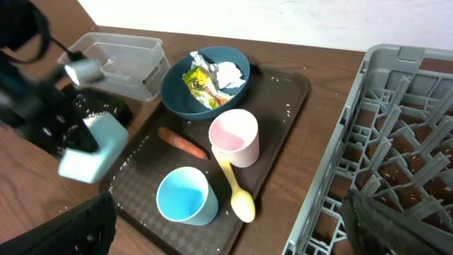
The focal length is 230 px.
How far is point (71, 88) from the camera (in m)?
0.66
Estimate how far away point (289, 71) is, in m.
0.49
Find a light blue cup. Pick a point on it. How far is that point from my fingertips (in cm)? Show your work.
Where the fingertips would meet: pixel (223, 210), depth ≈ 9.5 cm
Light blue cup: pixel (186, 199), depth ≈ 36.1 cm
Forward = object depth - fingertip depth = 36.1 - 9.5 = 26.6 cm
Right of the fingertips ≈ -5.9 cm
Down from the fingertips ≈ 8.0 cm
Straight-line distance = √(forward² + right² + down²) = √(26.6² + (-5.9)² + 8.0²) = 28.4 cm
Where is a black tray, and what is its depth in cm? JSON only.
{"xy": [279, 88], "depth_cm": 48.3}
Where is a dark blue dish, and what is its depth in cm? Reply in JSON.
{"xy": [181, 103], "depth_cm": 51.8}
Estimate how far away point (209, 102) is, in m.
0.48
